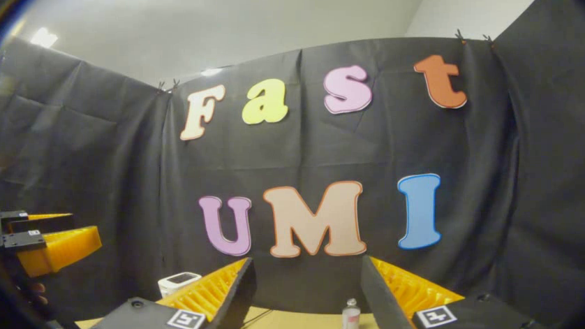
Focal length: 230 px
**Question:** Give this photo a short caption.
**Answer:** Gripper view facing a decorated dark backdrop

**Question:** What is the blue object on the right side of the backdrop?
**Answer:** It is a cutout of the capital letter I.

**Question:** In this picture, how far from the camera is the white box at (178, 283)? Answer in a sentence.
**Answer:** The scene depth at the white box at (178, 283) is 72.2 centimeters.

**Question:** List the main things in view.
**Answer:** colorful letters, black cloth, yellow and black grippers, small bottle, white box

